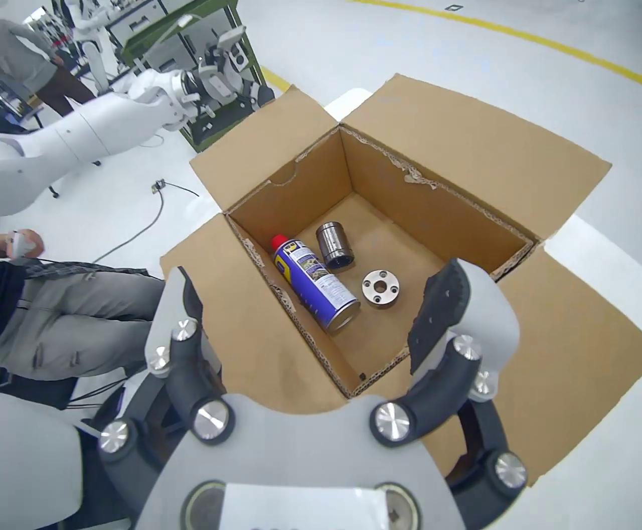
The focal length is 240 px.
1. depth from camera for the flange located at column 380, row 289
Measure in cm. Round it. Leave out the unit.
40
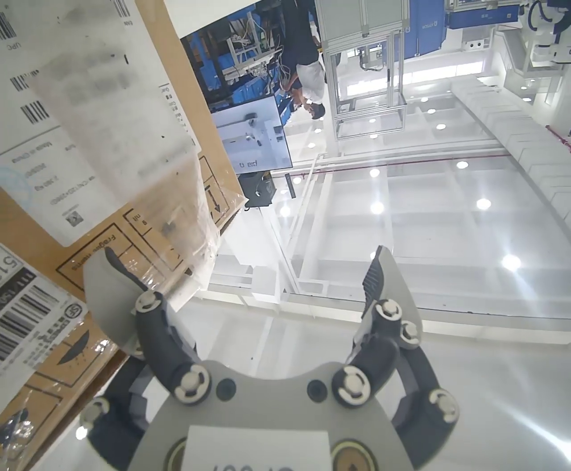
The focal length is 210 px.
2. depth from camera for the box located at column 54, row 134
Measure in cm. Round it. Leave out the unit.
9
